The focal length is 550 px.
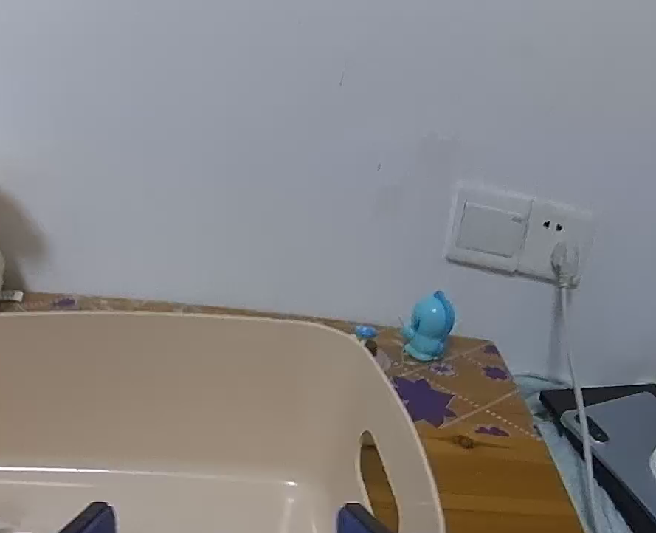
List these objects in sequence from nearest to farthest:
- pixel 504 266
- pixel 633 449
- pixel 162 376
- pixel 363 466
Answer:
pixel 363 466
pixel 162 376
pixel 633 449
pixel 504 266

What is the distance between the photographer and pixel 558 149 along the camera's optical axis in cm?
57.3

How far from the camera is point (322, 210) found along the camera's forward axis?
59.4cm

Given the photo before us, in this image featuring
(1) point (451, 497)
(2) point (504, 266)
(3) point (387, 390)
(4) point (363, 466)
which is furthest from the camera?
(2) point (504, 266)

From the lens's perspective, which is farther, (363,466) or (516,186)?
(516,186)

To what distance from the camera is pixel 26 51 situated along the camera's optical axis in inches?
20.43

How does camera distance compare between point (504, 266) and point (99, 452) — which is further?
point (504, 266)

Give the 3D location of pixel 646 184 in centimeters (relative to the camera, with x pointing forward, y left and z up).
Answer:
(58.2, -38.5, 11.8)

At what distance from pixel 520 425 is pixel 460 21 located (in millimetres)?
403

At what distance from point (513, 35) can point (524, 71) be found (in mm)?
41

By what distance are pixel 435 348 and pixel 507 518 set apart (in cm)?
22.8

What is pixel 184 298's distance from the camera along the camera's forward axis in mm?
624

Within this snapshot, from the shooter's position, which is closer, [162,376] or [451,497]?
[162,376]

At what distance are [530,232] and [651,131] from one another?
0.676ft

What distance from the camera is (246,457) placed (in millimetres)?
341

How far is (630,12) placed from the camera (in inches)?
20.28

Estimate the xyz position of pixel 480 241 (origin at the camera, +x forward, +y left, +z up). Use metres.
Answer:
(0.602, -0.170, 0.033)

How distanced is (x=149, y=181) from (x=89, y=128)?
0.092 meters

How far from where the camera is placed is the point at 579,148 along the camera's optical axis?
57.1 cm

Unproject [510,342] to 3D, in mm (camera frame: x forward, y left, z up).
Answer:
(648, -226, -85)

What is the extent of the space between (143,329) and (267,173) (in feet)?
0.999

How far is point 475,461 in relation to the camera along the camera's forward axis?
41.0 centimetres

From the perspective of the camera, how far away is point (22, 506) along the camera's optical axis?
28.6 cm
